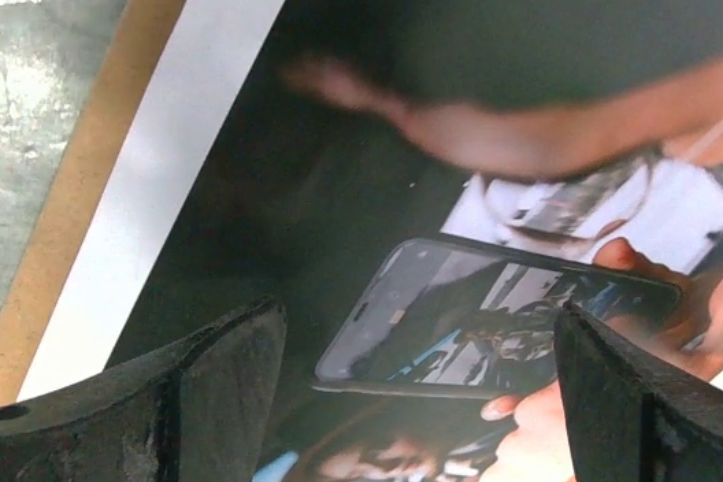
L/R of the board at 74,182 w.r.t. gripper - Left.
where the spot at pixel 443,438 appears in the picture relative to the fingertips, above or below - Below.
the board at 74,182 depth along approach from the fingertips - 0.010 m.
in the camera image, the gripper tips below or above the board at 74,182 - Below.
